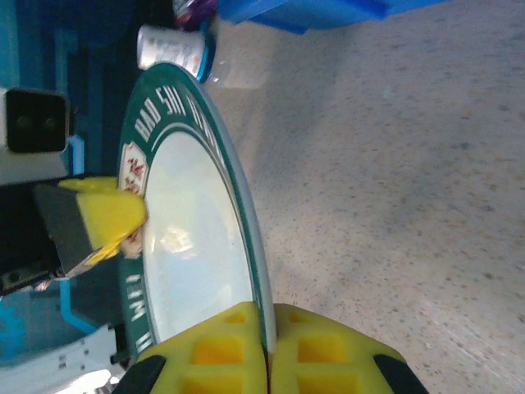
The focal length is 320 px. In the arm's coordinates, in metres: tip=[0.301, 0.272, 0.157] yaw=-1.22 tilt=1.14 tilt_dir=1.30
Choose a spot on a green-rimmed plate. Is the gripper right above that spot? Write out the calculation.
Green-rimmed plate: pixel (194, 263)
Where the gripper would land: (514, 278)
Offset right in the picture ≈ -0.075 m
Offset up in the picture ≈ 0.009 m
Picture right, in the arm's axes = (cos(yaw), sin(yaw)) = (cos(-1.22), sin(-1.22)) = (0.344, -0.939)
Picture up, in the arm's axes = (-sin(yaw), cos(yaw)) = (0.939, 0.344)
Move = offset right · picture right + offset up · picture up = -0.075 · (0.344, -0.939) + 0.009 · (0.939, 0.344) = (-0.017, 0.074) m
Target = tip + move = (0.301, 0.272) + (-0.017, 0.074) = (0.284, 0.346) m
Distance to move = √((-0.017)² + 0.074²) = 0.076 m
Lined up (within 0.02 m)? 0.076 ≥ 0.02, so no
